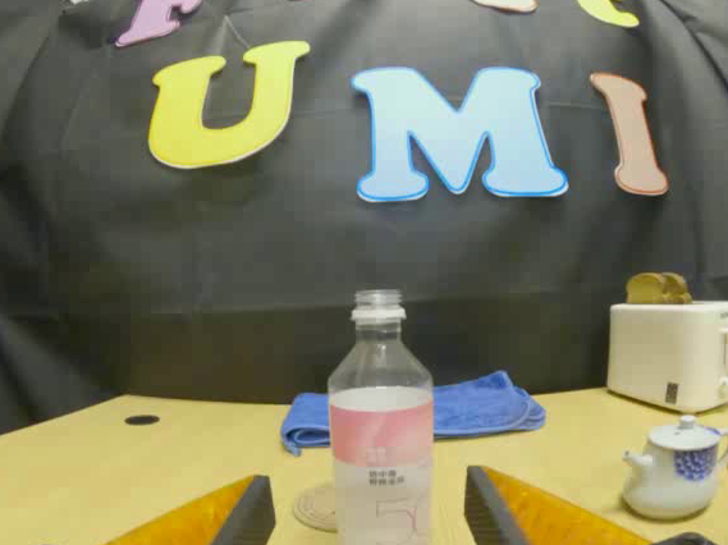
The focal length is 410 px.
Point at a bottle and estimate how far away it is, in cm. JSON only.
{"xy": [381, 390], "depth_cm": 21.9}
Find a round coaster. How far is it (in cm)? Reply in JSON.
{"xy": [312, 505], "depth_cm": 32.3}
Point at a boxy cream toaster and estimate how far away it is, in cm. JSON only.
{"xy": [677, 342], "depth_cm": 43.4}
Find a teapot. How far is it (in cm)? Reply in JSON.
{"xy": [677, 467], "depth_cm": 19.0}
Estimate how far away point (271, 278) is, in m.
0.671
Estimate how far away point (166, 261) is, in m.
0.681
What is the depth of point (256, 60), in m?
0.684
